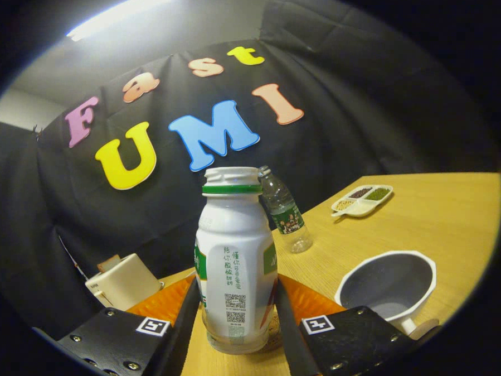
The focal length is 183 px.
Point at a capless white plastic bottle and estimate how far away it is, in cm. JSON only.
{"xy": [235, 258], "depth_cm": 9.5}
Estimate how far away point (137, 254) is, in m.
0.675
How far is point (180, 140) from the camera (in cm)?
69.0
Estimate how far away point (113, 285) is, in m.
0.295
